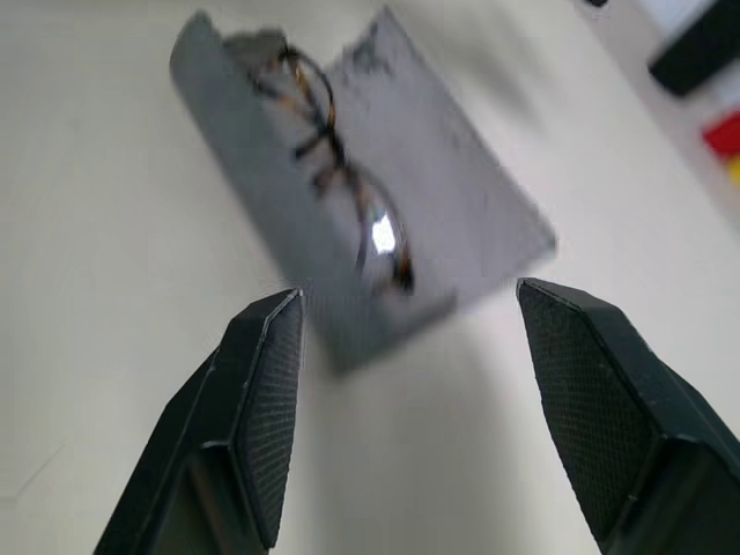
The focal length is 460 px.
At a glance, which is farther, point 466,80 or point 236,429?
point 466,80

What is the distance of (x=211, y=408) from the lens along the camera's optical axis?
0.063 metres

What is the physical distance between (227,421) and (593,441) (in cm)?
5.4

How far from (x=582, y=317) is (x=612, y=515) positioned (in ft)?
0.096

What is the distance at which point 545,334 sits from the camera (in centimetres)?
8.9

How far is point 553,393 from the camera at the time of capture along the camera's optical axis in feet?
0.276

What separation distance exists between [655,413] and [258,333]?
58 millimetres

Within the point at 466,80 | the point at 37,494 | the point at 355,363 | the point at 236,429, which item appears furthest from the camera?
the point at 466,80

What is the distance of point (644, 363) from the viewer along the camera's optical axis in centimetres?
6.5

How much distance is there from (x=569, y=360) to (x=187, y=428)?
0.201 ft

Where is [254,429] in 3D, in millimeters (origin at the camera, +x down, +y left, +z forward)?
(22, 16, 65)

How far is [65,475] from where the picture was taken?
4.97 inches

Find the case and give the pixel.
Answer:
(450, 201)

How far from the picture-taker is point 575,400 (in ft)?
0.246

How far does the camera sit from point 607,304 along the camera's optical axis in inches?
3.08

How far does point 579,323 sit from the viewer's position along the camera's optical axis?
2.92 inches

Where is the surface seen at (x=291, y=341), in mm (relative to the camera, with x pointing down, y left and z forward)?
(13, 14, 89)

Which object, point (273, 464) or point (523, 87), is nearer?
point (273, 464)
